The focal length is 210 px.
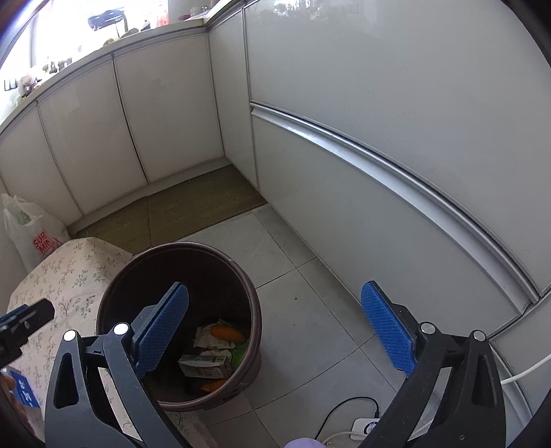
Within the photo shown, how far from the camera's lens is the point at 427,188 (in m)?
0.212

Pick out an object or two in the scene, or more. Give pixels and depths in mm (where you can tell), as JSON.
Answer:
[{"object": "dark brown round bin", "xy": [248, 286], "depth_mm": 271}, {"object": "small carton", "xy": [203, 366], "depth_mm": 378}, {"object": "plug strip", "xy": [366, 425]}, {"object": "orange peel", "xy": [227, 333], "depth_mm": 449}]

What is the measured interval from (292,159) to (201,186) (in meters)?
0.642

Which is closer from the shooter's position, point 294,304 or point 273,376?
point 273,376

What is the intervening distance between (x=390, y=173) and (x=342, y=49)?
0.644ft

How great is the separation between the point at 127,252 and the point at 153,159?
0.461 metres

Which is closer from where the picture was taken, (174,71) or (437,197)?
(437,197)

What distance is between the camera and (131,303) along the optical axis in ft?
0.982

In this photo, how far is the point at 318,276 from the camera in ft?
1.996

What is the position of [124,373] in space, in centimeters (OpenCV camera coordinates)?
(-4.7, 4.6, 4.1)

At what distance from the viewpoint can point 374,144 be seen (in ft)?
0.864

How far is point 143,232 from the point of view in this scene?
2.541ft

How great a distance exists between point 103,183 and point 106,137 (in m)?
0.229

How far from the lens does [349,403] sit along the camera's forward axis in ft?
1.113

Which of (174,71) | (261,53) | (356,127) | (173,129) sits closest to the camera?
(356,127)

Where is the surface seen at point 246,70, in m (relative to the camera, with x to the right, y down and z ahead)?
(-0.081, -0.425, 0.474)

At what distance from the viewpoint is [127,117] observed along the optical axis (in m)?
0.649

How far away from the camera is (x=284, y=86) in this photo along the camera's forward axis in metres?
0.381
